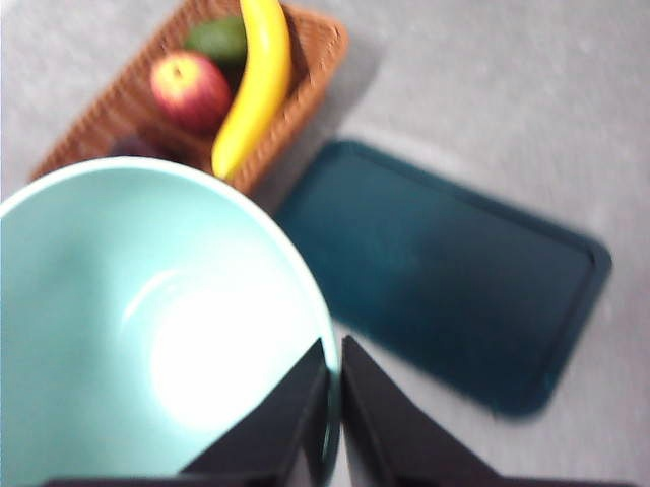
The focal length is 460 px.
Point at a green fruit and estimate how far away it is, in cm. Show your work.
Location: (219, 40)
Edge pixels: (213, 21), (216, 63)
Span in pixels = sqrt((216 - 213)^2 + (63 - 21)^2) = 42 px
Physical span ≈ 4.0 cm
Distance = focal length * physical span / span in pixels = 460 * 4.0 / 42 = 43.8 cm
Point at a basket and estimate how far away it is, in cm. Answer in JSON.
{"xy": [125, 111], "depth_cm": 45.5}
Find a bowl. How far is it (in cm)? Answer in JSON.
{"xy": [152, 286], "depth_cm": 16.8}
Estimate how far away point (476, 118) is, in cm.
43.3
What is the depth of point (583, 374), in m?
0.335
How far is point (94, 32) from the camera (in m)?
0.574
